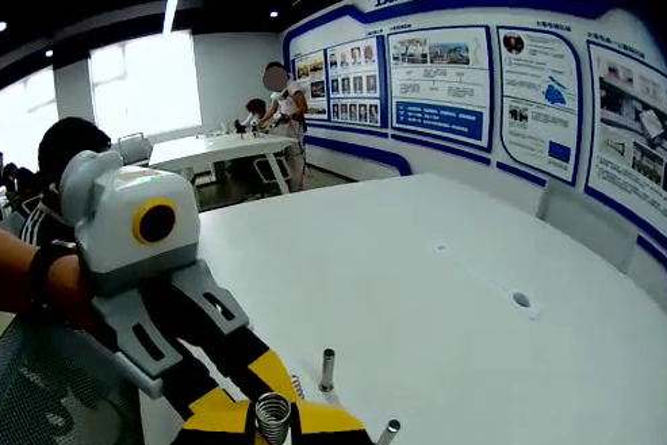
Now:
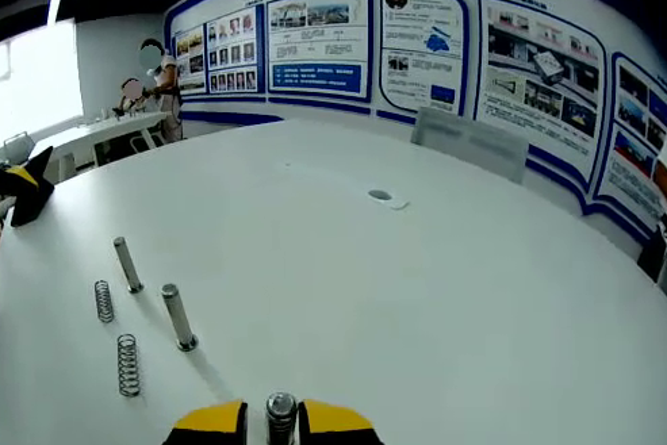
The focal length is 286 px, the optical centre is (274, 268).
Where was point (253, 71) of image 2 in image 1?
[376, 104]
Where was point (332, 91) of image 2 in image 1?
[454, 136]
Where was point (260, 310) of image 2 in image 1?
[434, 427]
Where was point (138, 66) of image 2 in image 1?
[261, 87]
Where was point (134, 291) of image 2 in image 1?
[324, 392]
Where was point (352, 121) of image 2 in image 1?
[474, 172]
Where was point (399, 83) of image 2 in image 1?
[519, 135]
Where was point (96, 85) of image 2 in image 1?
[215, 98]
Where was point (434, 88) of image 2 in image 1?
[552, 144]
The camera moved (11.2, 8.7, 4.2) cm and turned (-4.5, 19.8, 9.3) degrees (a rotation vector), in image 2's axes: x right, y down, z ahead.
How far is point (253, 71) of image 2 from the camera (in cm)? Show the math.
In image 1: (376, 104)
Lens distortion: too large to triangulate
Estimated depth ≈ 258.6 cm
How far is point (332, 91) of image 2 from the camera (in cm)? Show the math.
In image 1: (454, 136)
Lens distortion: too large to triangulate
Estimated depth ≈ 212.1 cm
